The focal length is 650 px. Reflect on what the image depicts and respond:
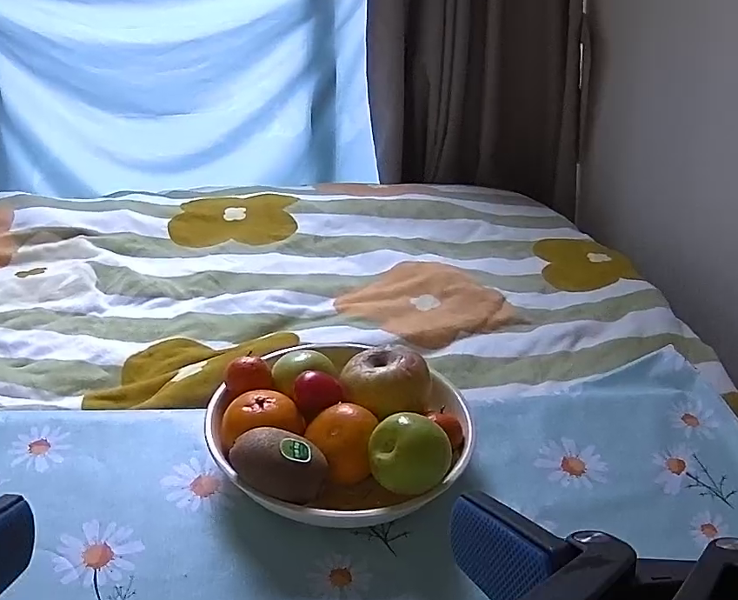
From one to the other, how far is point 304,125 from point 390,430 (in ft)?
4.860

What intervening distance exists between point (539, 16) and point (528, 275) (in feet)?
2.564

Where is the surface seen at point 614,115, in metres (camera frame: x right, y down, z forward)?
(0.618, -0.455, 1.480)

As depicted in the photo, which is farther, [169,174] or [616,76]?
[169,174]

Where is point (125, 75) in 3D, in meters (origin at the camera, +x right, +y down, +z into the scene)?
(-0.629, -0.619, 1.587)

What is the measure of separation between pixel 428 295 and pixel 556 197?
2.566 feet

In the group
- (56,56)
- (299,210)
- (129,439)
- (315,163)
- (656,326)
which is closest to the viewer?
(129,439)

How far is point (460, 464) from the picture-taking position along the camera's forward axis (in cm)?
44.3

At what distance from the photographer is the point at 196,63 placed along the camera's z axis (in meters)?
1.618

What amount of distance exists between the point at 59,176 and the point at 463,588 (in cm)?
166.0

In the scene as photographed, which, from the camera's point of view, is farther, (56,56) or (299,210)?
(56,56)

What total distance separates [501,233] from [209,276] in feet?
2.066

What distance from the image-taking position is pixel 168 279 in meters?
1.108

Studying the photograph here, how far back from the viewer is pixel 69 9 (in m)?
1.472

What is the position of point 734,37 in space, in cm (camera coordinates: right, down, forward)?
(71.3, -49.6, 101.5)

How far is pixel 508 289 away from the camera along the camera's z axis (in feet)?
3.772

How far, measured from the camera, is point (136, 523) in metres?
0.410

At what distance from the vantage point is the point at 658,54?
4.143 ft

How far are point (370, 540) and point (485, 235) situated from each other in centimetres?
101.6

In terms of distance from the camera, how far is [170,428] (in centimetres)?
50.5

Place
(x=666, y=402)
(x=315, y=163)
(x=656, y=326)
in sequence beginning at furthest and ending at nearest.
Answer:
1. (x=315, y=163)
2. (x=656, y=326)
3. (x=666, y=402)

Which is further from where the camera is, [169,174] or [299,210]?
[169,174]

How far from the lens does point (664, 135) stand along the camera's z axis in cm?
129.6
